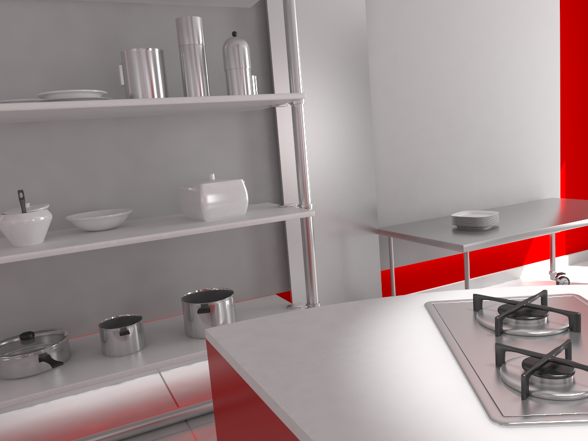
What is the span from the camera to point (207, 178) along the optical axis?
262cm

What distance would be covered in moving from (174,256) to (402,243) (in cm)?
143

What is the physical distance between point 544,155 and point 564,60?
1.00 metres

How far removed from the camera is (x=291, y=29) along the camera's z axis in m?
2.37

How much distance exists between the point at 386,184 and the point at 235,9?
132 cm

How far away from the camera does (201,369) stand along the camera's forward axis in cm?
289

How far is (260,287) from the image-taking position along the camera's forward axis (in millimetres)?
2810

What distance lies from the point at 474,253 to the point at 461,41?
5.14ft

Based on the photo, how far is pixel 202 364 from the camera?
2.96 metres

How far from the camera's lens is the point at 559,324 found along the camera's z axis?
2.75ft

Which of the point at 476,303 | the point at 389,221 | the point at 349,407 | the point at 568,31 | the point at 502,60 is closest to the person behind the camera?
the point at 349,407

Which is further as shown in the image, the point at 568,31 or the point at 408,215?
the point at 568,31

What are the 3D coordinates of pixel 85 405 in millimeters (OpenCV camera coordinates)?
(-1054, 937, 2577)

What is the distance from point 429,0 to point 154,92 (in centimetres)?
195

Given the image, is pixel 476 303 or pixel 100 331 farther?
pixel 100 331

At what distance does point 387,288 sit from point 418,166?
0.90 m

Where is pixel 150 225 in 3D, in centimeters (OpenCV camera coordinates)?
(-62, 2, 221)

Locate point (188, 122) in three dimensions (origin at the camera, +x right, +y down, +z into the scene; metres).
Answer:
(-0.53, -0.49, 2.55)

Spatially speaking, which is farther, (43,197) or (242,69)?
(43,197)

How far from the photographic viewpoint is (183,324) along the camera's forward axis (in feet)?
8.00

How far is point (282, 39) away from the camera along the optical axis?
2.65 m

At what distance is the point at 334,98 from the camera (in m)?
2.82

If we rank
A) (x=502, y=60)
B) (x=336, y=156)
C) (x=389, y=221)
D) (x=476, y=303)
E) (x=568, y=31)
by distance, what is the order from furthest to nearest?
1. (x=568, y=31)
2. (x=502, y=60)
3. (x=389, y=221)
4. (x=336, y=156)
5. (x=476, y=303)
